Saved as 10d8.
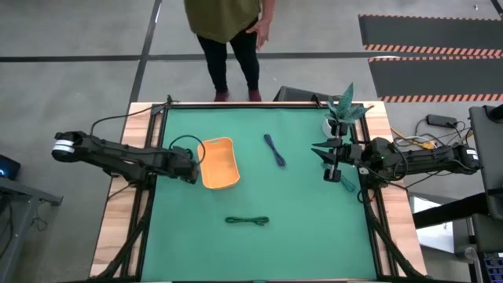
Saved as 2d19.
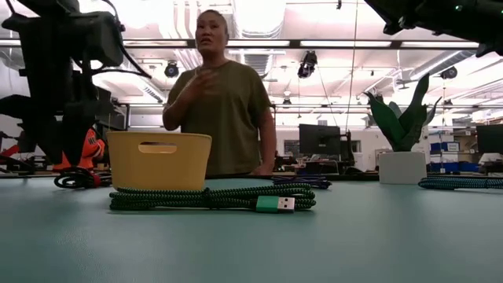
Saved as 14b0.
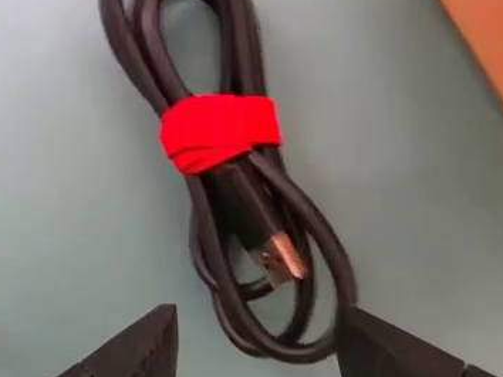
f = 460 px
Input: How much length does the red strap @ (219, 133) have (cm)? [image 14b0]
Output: 3.1
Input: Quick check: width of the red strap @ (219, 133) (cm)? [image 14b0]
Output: 1.8
